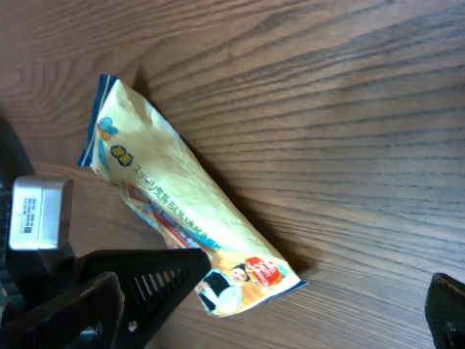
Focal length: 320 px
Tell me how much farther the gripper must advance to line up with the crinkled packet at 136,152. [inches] 6.5 in.
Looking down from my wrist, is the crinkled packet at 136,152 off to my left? Yep.
